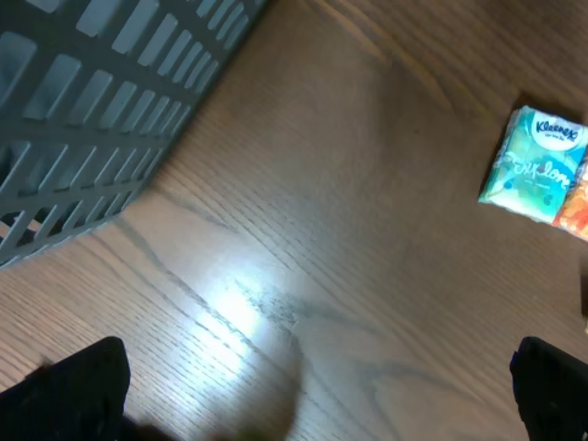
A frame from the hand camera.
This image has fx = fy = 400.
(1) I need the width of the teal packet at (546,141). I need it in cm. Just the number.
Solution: 5.4
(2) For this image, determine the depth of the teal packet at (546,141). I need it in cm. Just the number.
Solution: 28.1
